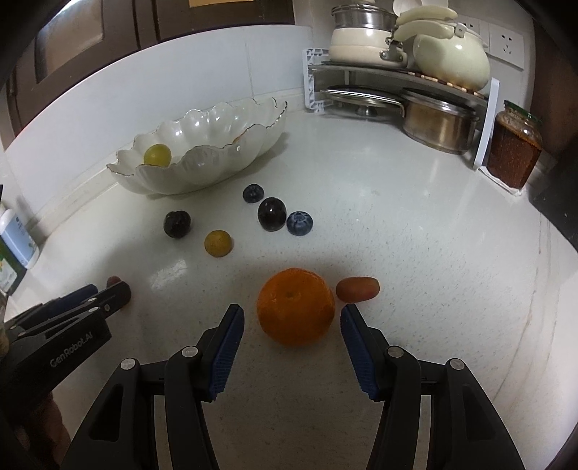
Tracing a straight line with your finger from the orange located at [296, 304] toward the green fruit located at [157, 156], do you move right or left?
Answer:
left
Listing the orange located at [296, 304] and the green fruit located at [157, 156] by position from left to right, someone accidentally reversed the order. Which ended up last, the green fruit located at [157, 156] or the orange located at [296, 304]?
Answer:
the green fruit
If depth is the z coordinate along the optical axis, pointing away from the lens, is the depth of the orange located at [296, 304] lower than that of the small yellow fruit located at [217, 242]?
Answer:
yes
